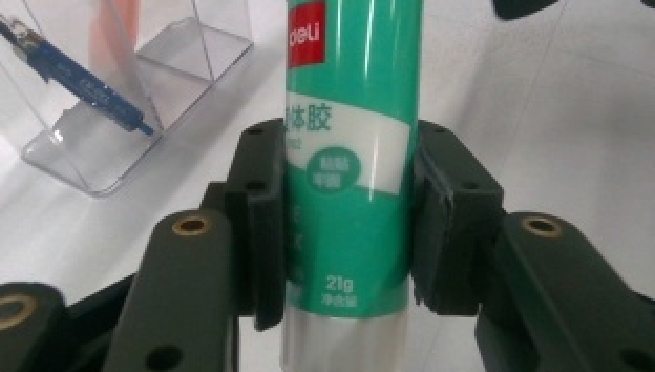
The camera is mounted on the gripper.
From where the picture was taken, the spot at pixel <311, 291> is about 0.10 m away.
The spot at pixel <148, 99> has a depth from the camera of 0.20 m.
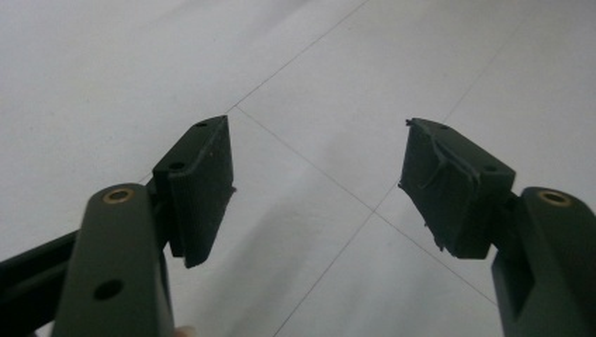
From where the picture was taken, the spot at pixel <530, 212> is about 0.07 m away.
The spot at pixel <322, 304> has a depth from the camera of 0.12 m.
